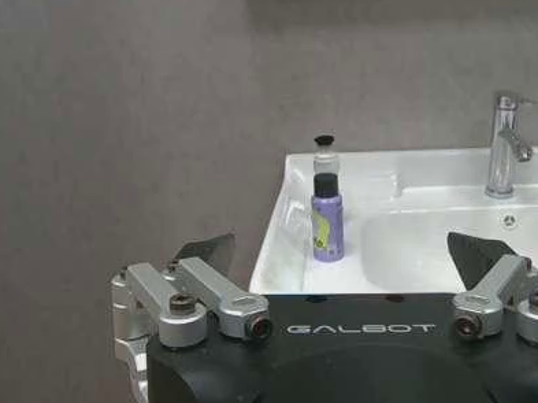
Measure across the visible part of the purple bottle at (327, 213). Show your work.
Actual span ~ 12.2 cm
Edge pixels: (327, 173), (327, 261)
Span in pixels = 261 - 173 = 88 px
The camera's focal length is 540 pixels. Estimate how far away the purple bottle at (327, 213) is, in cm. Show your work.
Depth = focal length * actual span / span in pixels = 540 * 12.2 / 88 = 74.9 cm
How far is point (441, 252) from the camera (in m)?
0.91
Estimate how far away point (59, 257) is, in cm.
112.0
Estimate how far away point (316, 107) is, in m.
1.01
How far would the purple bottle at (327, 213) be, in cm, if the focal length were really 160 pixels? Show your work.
Depth = focal length * actual span / span in pixels = 160 * 12.2 / 88 = 22.2 cm
